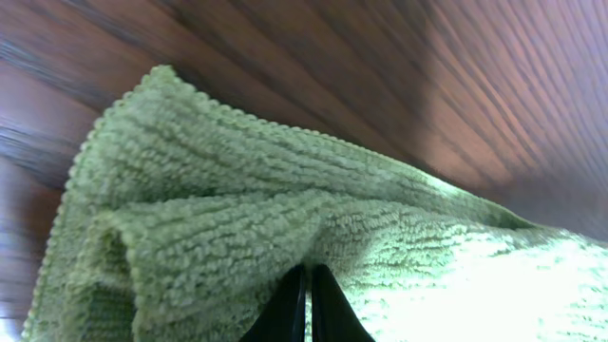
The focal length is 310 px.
I want to know how far pixel (441, 292) is from the camera.
Roughly 5.1 inches.
What's the distance from my viewpoint to pixel (474, 238)?
Looks like 5.0 inches.
What's the length of the vector from pixel (474, 238) to pixel (380, 88)?
It's about 3.1 inches.
How far away from the viewer does pixel (265, 145) sit?
Around 3.1 inches.
Which of pixel (511, 82) and pixel (364, 197) is at the greater distance from the camera?
Pixel (511, 82) is the farther one.
